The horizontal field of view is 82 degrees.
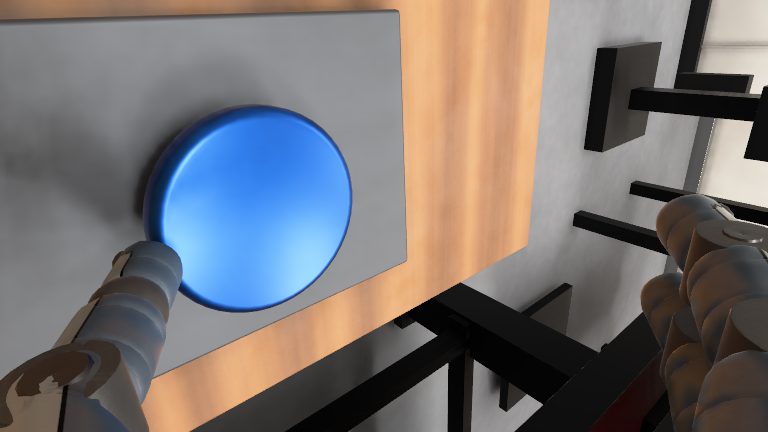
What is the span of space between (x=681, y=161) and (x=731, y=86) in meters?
1.128

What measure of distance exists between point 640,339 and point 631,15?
1.541 metres

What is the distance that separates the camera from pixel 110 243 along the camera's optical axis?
150mm

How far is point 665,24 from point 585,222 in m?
0.999

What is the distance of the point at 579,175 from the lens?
1903 millimetres

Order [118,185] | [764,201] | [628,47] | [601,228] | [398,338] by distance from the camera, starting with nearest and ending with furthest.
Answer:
1. [118,185]
2. [398,338]
3. [628,47]
4. [601,228]
5. [764,201]

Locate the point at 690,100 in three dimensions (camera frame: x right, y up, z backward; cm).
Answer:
(115.1, 43.4, -166.0)

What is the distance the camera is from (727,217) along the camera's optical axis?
99 millimetres

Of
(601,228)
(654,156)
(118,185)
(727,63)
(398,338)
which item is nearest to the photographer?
(118,185)

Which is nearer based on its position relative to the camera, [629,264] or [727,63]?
[727,63]

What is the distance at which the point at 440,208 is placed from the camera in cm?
27.3

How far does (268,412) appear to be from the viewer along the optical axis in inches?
45.66

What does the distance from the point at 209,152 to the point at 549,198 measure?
181.1cm

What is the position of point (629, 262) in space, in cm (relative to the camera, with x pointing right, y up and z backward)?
(145.0, -27.5, -261.0)

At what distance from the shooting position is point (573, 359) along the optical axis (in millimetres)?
993

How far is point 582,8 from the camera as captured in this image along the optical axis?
156.6 centimetres

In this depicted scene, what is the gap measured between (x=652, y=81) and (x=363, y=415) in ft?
6.065

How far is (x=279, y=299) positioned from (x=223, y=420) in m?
1.083

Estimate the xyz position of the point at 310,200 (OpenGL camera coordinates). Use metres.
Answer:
(-0.027, 0.006, -0.161)

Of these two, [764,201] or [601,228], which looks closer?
[601,228]

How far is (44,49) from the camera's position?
125 millimetres

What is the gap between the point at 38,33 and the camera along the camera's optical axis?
0.123m
